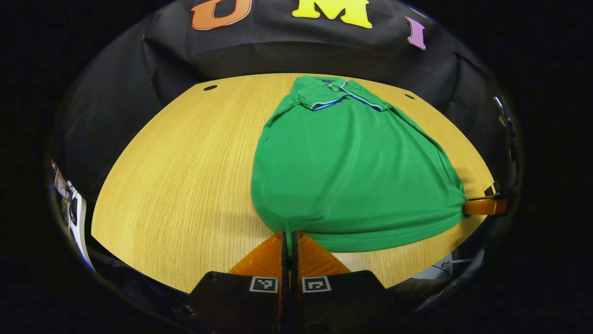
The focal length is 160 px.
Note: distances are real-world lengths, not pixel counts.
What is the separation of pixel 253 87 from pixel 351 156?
0.386 metres

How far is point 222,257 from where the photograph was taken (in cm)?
11.7

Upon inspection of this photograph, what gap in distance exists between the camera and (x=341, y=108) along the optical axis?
0.985ft

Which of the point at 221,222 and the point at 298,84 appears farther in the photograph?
the point at 298,84

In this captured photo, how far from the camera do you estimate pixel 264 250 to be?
10.3 cm

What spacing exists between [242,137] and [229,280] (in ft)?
0.735

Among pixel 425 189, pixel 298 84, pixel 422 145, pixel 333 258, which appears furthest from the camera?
pixel 298 84

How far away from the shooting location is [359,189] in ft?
0.548

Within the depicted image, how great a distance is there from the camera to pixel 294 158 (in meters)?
0.203

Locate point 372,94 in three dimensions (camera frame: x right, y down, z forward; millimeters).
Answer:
(223, -240, 377)

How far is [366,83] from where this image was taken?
0.500m

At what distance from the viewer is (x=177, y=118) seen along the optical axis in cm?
29.6

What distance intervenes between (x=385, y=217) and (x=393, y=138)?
0.166 m

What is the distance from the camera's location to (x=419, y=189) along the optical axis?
0.537ft

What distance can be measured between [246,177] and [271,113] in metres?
0.168

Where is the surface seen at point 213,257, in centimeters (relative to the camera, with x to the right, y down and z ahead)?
(-8.1, 10.0, 11.6)

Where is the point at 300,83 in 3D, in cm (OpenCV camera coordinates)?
(1.5, -27.6, 40.4)

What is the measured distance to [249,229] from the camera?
141mm

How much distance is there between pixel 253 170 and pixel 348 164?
0.118 m

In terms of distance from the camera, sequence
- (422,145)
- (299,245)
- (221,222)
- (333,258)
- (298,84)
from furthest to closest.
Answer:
(298,84) > (422,145) > (221,222) > (299,245) > (333,258)

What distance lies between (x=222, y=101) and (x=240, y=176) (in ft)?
0.941

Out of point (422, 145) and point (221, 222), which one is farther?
point (422, 145)

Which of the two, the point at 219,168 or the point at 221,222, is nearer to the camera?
the point at 221,222
